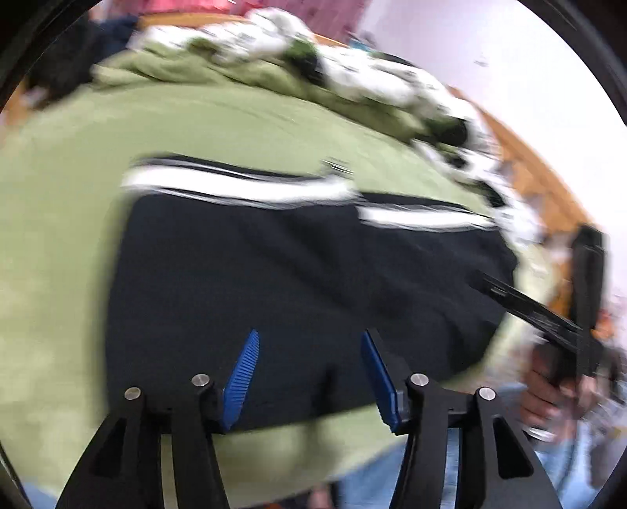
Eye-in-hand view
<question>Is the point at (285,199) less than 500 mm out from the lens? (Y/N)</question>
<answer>Y</answer>
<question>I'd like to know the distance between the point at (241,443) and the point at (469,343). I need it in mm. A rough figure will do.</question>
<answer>281</answer>
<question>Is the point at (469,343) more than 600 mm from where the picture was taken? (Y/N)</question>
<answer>N</answer>
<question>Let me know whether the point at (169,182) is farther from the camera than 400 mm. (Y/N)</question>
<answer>N</answer>
